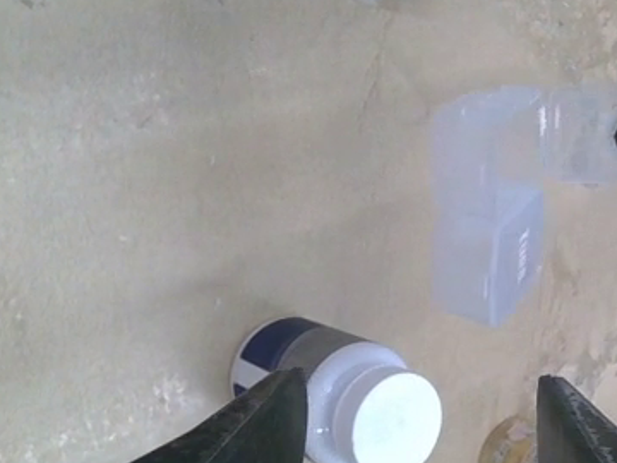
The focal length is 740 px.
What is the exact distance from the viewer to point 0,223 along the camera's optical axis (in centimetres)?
27.5

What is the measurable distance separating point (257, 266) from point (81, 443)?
94 millimetres

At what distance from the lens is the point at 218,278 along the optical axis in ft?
1.031

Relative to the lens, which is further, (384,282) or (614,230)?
(614,230)

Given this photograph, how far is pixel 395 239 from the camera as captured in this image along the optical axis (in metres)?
0.356

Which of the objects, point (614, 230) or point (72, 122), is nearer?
point (72, 122)

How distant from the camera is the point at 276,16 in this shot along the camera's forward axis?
1.044 ft

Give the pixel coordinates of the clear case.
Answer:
[487,223]

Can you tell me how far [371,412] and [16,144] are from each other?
15.1 centimetres

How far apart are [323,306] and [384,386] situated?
0.093m

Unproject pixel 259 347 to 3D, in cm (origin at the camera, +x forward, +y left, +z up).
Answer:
(30.7, 1.8, -4.7)

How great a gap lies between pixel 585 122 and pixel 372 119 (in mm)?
164

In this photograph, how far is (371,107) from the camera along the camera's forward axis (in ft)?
1.128

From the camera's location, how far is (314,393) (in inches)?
10.37

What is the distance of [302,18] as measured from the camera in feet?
1.063

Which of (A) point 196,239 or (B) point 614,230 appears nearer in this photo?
(A) point 196,239

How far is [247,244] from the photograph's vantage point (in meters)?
0.320

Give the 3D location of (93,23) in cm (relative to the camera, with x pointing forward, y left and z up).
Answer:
(28.5, 7.4, 7.3)
